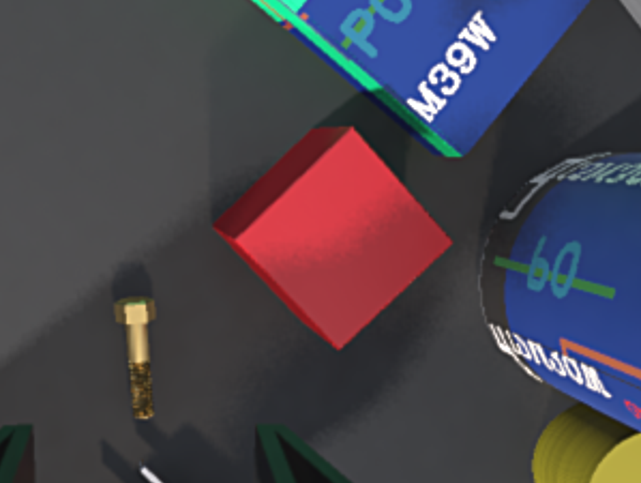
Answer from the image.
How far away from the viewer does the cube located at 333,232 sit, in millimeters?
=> 213 mm
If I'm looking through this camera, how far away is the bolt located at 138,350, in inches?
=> 9.2 in
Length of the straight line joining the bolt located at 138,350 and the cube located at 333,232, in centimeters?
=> 6.3 cm
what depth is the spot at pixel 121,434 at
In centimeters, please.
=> 24.2 cm
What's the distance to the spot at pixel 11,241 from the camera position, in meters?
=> 0.228 m
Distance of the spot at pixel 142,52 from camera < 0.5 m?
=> yes
